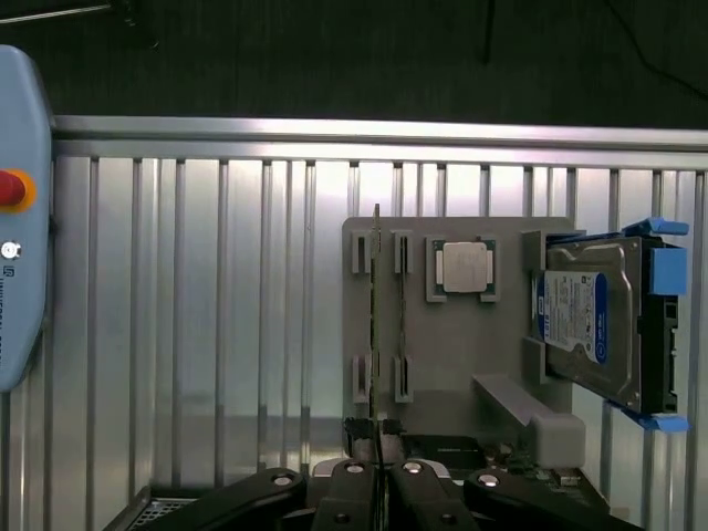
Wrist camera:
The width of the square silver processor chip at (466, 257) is 38mm.
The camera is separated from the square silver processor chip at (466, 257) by 377mm.
